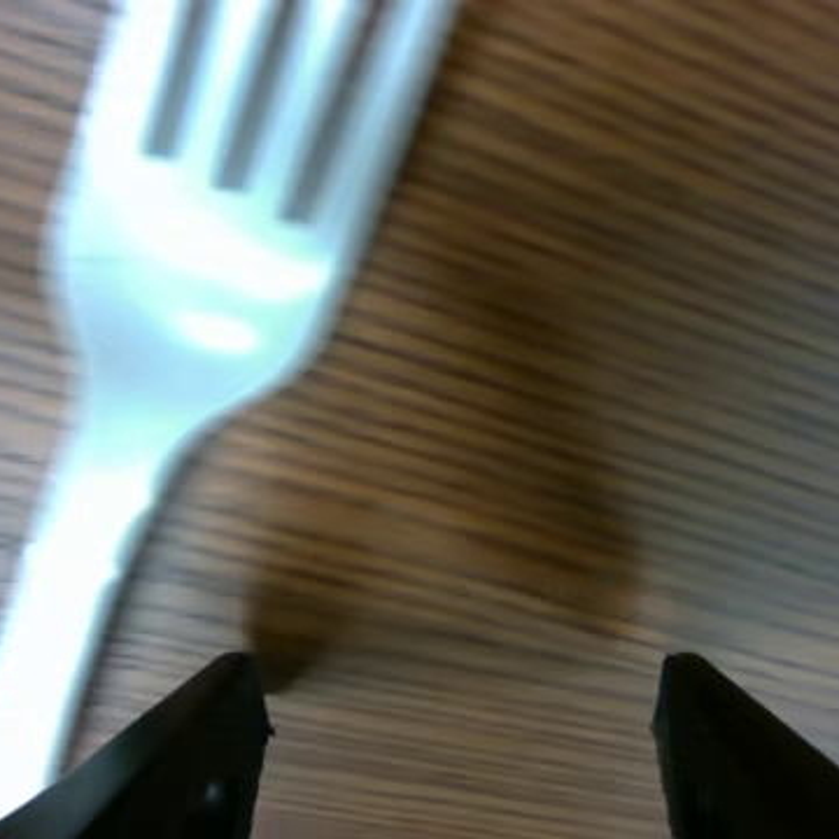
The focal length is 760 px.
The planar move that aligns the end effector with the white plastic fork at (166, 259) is 3.0cm to the left and 5.3cm up.
